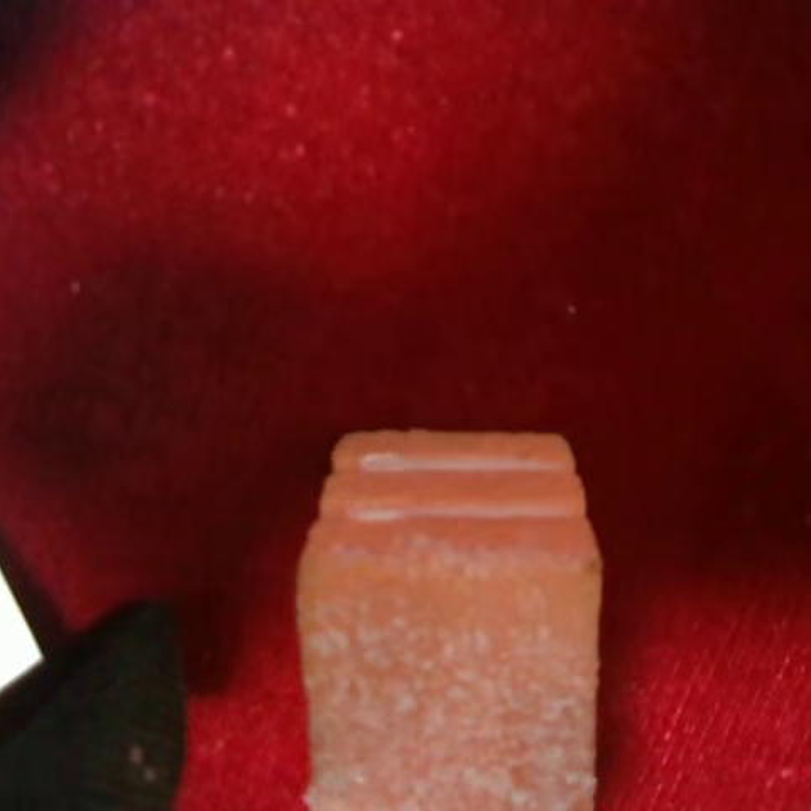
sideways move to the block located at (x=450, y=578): Left by 0.4 in
